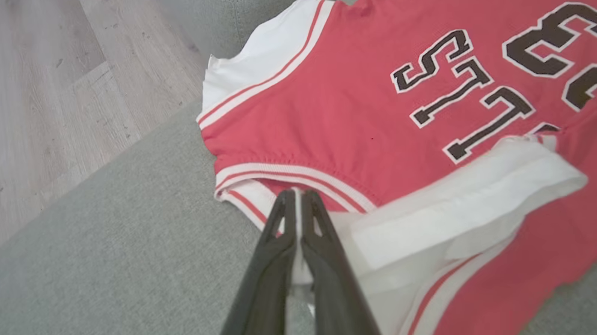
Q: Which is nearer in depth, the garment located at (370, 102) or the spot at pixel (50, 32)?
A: the garment located at (370, 102)
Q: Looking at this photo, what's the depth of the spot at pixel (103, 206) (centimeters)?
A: ~23.9cm
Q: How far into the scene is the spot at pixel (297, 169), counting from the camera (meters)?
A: ~0.188m
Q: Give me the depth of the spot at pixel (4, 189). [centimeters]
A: ~76.4cm
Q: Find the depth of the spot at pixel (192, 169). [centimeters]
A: ~22.8cm
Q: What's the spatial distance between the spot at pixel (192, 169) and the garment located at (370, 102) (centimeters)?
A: ~14.2cm
